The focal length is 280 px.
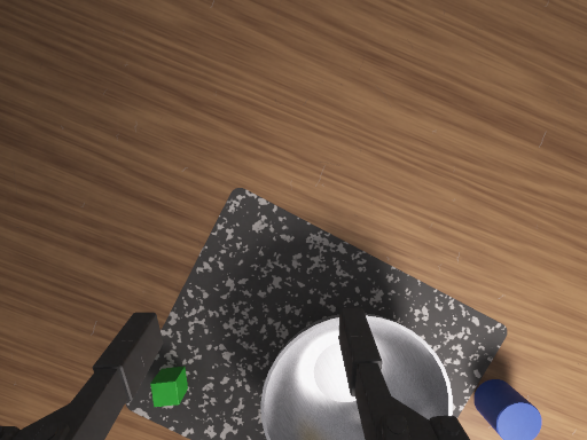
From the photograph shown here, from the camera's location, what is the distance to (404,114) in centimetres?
28.4

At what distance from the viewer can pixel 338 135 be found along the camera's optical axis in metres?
0.29

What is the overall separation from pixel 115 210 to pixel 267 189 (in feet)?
0.52

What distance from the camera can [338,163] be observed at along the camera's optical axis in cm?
28.8

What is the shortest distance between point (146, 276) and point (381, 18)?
0.35 metres

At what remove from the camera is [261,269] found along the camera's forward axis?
29.5 centimetres

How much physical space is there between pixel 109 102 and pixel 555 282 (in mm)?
493

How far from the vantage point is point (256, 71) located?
281mm

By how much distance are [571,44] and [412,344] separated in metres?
0.33

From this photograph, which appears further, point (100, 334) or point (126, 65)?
point (100, 334)

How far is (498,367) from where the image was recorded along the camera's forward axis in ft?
1.00

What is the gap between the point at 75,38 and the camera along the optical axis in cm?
27.7

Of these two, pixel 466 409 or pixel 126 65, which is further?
pixel 466 409

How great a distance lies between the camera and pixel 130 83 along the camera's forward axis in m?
0.28

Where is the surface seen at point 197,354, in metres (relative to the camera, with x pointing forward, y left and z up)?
(0.301, 0.102, -0.143)

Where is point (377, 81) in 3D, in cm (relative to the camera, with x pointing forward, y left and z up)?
(28.2, -8.4, 13.7)
